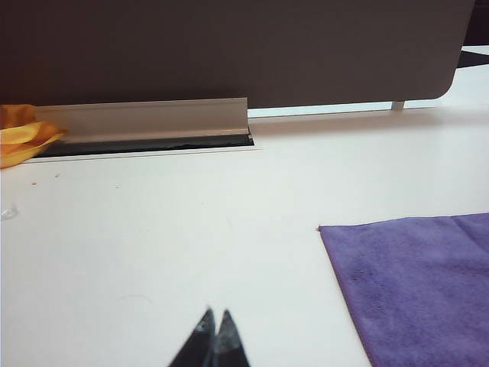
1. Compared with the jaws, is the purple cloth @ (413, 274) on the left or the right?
right
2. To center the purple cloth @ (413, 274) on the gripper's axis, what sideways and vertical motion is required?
right: 152 mm, down: 141 mm
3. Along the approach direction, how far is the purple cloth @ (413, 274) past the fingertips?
169 mm
